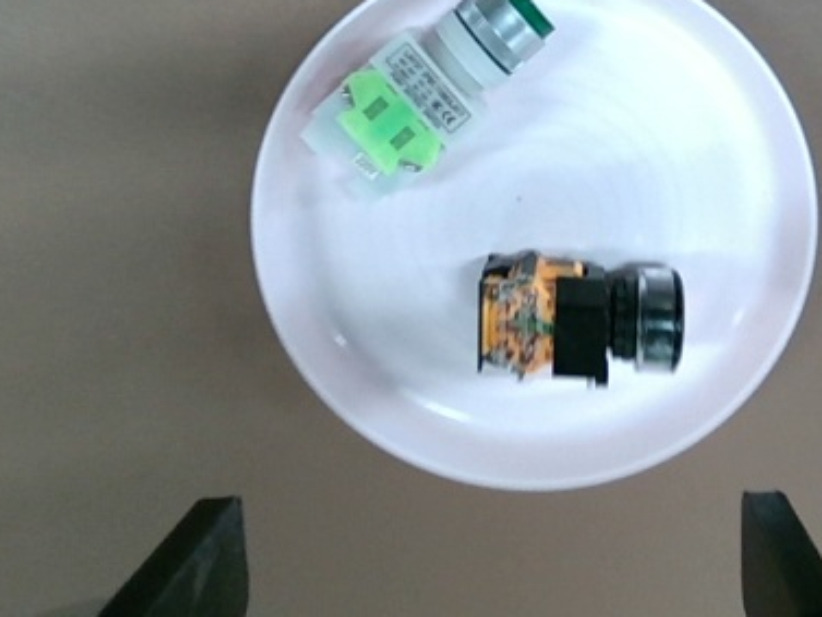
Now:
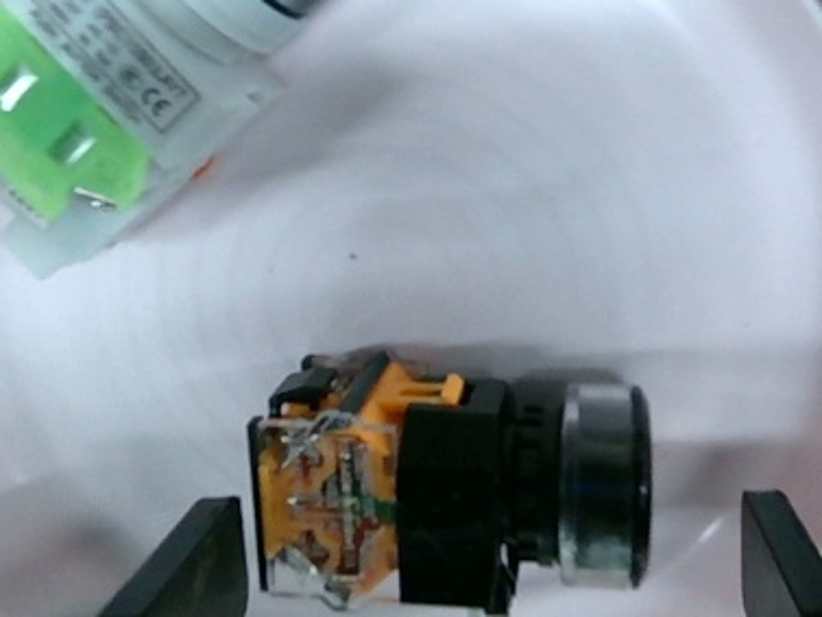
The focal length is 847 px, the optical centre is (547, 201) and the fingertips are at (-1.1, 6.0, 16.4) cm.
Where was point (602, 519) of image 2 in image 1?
[659, 335]
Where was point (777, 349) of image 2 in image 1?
[746, 254]
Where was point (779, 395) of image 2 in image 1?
[747, 279]
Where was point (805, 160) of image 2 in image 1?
[764, 153]
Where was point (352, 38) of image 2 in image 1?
[526, 82]
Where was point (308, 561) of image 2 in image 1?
[503, 355]
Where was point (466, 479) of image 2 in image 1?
[591, 311]
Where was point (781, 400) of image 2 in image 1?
[748, 281]
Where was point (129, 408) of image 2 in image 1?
[390, 277]
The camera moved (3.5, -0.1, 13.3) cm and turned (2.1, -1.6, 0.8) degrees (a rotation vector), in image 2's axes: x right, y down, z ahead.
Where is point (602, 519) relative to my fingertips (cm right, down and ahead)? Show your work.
In image 1: (659, 335)
Lens distortion: small
Without the rotation = (659, 335) rotated by (-2.1, 1.6, -0.8) degrees = (686, 366)
Parallax in y = 366 − 519 = -153 px
Pixels from centre = 366 − 201 = 165 px
Depth = (focal length × move down − pixels from centre × move ahead) / parallax = (847 × (-0.1) − 165 × 13.3) / (-153) = (-84.7 − 2194.5) / (-153) = -2279.2 / (-153) = 14.9 cm
Right of the camera = (x − centre x) × depth / focal length = (602 − 547) × 14.9 / 847 = 1.0 cm
Down from the camera = (y − centre y) × depth / focal length = (519 − 201) × 14.9 / 847 = 5.6 cm
From the fingertips = (right, down, depth) − fingertips = (1.0, 5.6, 14.9) − (-1.1, 6.0, 16.4) = (2.1, -0.4, -1.5) cm
Between the fingers? maybe
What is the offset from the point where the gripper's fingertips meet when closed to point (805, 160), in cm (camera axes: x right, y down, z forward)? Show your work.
In image 1: (764, 153)
Lens distortion: small, but there's too little parallax to triangulate reliably
Depth by eye ≈ 14.8 cm
Right of the camera = (x − centre x) × depth / focal length = (805 − 547) × 14.8 / 847 = 4.5 cm
Down from the camera = (y − centre y) × depth / focal length = (160 − 201) × 14.8 / 847 = -0.7 cm
From the fingertips = (right, down, depth) − fingertips = (4.5, -0.7, 14.8) − (-1.1, 6.0, 16.4) = (5.6, -6.7, -1.6) cm
Between the fingers? no
